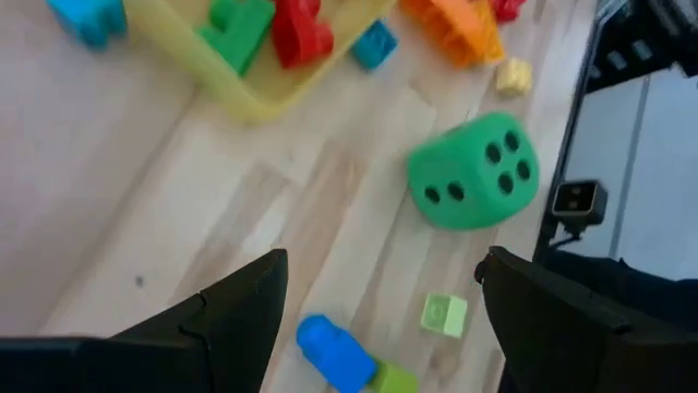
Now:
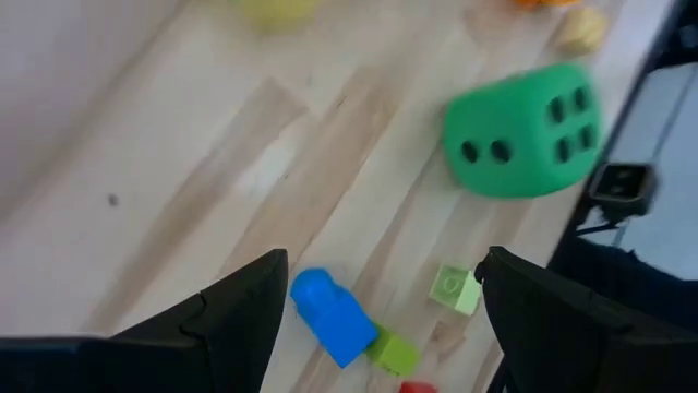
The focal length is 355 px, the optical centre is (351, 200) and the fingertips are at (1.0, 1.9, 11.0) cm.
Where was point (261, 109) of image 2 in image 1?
[254, 186]
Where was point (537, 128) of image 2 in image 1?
[480, 168]
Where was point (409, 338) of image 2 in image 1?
[408, 368]
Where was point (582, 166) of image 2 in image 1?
[525, 194]
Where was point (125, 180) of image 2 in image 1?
[148, 262]
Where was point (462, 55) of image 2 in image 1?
[415, 114]
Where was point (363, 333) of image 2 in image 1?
[364, 368]
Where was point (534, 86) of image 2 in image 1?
[473, 135]
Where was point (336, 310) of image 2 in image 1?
[337, 350]
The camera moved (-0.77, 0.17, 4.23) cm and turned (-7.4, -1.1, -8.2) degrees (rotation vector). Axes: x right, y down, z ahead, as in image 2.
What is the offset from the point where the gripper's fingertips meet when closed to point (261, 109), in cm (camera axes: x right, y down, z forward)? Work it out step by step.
In image 1: (254, 186)
Lens distortion: small
Without the rotation = (254, 186) rotated by (7.4, 1.1, 8.2) degrees = (266, 126)
Disparity in y = 126 - 109 = 17 px
Pixels from centre = 126 - 200 = -74 px
Depth = (focal length * move down - pixels from centre * move ahead) / disparity = (355 * 0.17 - (-74) * 4.23) / 17 = (60.35 - (-313.02)) / 17 = 373.37 / 17 = 22.0 cm
Right of the camera = (x - centre x) * depth / focal length = (261 - 351) * 22.0 / 355 = -5.6 cm
Down from the camera = (y - centre y) * depth / focal length = (109 - 200) * 22.0 / 355 = -5.6 cm
From the fingertips = (right, down, depth) - fingertips = (-5.6, -5.6, 22.0) - (1.0, 1.9, 11.0) = (-6.6, -7.5, 11.0) cm
Would the fingertips close on that exact spot? no
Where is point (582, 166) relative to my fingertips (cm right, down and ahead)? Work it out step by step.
In image 1: (525, 194)
Lens distortion: small
Without the rotation = (525, 194) rotated by (7.4, 1.1, 8.2) degrees = (537, 174)
Disparity in x = 537 - 582 = -45 px
Pixels from centre = 537 - 351 = 186 px
Depth = (focal length * move right - pixels from centre * move ahead) / disparity = (355 * (-0.77) - 186 * 4.23) / (-45) = (-273.35 - 786.78) / (-45) = -1060.13 / (-45) = 23.6 cm
Right of the camera ≈ 15.6 cm
Down from the camera ≈ -2.3 cm
From the fingertips = (right, down, depth) - fingertips = (15.6, -2.3, 23.6) - (1.0, 1.9, 11.0) = (14.6, -4.2, 12.6) cm
Would the fingertips close on that exact spot? no
